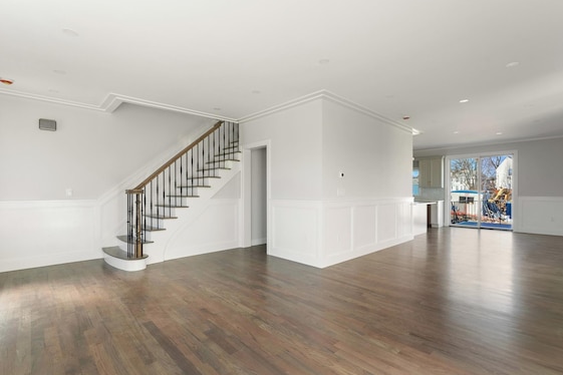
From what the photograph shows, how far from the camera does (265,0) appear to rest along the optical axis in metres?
2.33

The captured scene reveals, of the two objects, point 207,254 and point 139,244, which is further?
point 207,254

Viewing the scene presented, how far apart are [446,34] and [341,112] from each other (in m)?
2.23

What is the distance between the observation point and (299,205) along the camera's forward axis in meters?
4.87

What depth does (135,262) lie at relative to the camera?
4.41 m

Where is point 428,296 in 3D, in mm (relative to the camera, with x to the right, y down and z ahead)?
(1665, 1237, 3207)

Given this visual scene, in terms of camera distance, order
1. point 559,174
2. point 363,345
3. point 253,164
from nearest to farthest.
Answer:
point 363,345 → point 253,164 → point 559,174

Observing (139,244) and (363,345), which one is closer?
(363,345)

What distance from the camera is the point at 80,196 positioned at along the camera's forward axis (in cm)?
515

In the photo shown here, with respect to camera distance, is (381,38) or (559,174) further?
(559,174)

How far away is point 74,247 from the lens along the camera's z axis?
5.01 m

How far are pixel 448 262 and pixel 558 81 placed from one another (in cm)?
300

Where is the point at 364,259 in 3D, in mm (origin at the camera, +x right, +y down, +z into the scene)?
(1468, 1264, 5016)

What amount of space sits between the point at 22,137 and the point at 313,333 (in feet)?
17.3

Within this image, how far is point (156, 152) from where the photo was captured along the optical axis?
6.05 metres

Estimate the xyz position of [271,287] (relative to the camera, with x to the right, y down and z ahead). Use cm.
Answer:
(-12, 125, 358)

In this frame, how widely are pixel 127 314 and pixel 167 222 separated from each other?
7.85ft

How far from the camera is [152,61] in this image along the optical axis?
3.39m

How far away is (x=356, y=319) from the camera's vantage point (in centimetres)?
267

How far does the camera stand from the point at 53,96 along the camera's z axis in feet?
15.3

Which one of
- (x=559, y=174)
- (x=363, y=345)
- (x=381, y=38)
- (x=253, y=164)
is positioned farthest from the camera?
(x=559, y=174)

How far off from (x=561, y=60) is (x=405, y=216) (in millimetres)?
4098

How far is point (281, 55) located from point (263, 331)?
2.80 m
